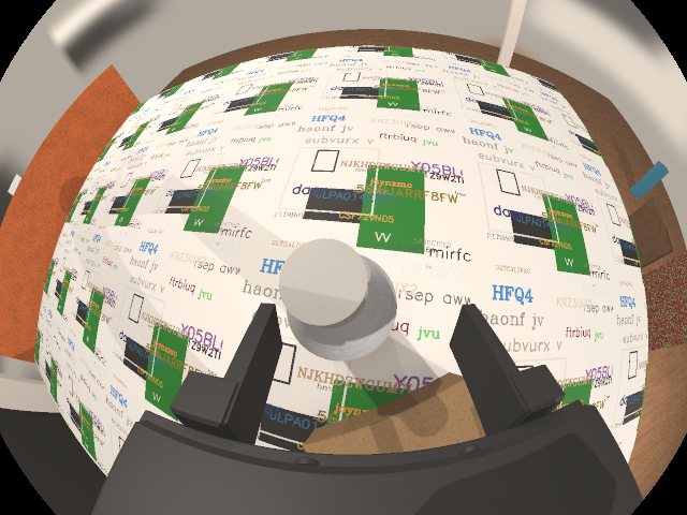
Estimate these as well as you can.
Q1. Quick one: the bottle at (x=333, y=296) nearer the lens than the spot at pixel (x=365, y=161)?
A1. Yep

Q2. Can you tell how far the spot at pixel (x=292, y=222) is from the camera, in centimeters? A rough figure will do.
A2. About 27 centimeters.

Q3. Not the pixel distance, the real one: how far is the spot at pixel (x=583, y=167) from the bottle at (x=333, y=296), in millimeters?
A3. Around 499 millimeters.

